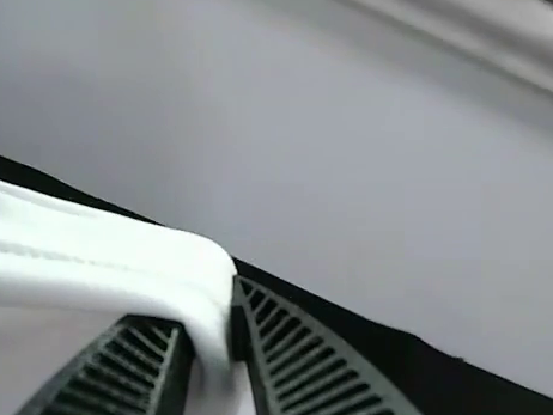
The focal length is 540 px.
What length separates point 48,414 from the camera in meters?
0.084

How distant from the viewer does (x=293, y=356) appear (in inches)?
4.00

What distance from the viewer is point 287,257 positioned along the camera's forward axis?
17.18 inches

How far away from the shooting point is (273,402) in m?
0.091

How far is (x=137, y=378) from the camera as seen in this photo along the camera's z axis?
0.313ft

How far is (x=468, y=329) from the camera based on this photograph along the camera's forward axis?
445mm
